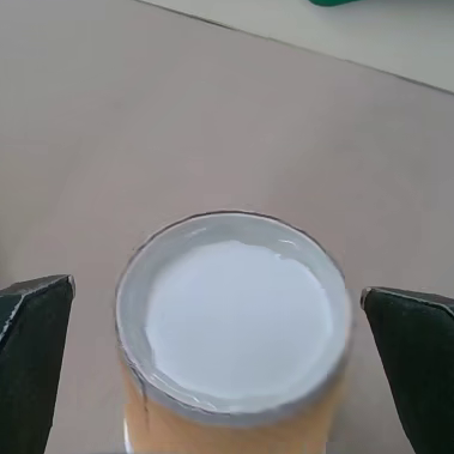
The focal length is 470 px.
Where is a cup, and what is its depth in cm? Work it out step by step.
Location: (232, 306)
Edge pixels: (121, 356), (346, 350)
Size in pixels = √((346 - 121)² + (356 - 350)²) = 225 px
Physical size ≈ 4.8 cm
Depth = focal length · physical size / size in pixels = 470 · 4.8 / 225 = 10.0 cm
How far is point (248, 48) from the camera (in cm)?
32.8
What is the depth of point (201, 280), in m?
0.111
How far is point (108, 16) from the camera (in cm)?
36.3
